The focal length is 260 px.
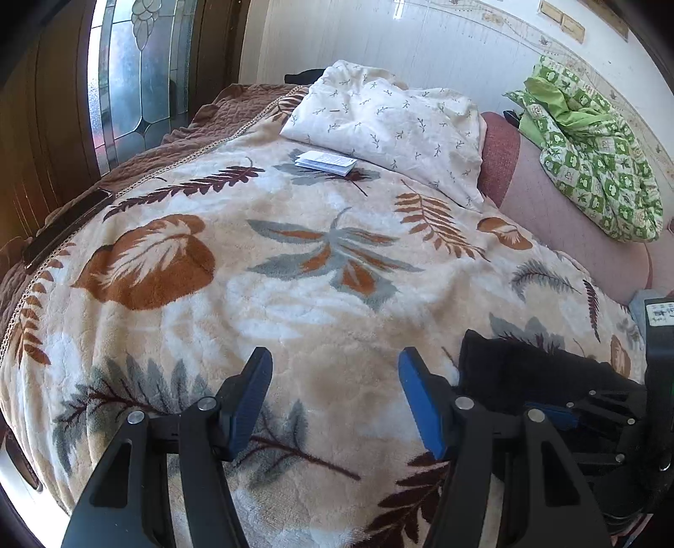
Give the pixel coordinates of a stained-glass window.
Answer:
(131, 76)

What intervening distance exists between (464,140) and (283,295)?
0.444 m

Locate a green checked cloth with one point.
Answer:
(590, 152)

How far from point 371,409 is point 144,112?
894 mm

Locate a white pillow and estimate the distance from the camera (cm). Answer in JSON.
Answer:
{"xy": [392, 122], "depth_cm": 37.8}

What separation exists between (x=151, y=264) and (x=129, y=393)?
0.101 metres

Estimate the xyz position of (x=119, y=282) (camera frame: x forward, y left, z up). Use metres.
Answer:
(0.152, 0.172, 0.001)

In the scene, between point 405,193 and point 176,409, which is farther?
point 405,193

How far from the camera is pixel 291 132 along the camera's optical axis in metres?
0.400

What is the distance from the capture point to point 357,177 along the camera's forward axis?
370 mm

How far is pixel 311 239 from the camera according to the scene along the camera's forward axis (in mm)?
248

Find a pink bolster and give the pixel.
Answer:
(577, 224)

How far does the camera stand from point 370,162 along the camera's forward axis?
40.8cm

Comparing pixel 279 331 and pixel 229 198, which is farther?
pixel 229 198

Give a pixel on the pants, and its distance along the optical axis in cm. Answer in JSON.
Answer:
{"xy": [527, 371], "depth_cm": 18.4}

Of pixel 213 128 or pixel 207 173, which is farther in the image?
pixel 213 128

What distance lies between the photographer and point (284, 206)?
0.276 metres

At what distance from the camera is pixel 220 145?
1.179 ft

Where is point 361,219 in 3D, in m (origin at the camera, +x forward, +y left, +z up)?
(0.290, -0.030, 0.074)

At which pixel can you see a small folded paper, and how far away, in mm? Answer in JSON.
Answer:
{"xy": [327, 162], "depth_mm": 357}

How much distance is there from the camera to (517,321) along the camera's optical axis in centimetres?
24.7

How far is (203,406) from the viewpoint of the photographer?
0.227 ft

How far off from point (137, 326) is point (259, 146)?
36.1 centimetres
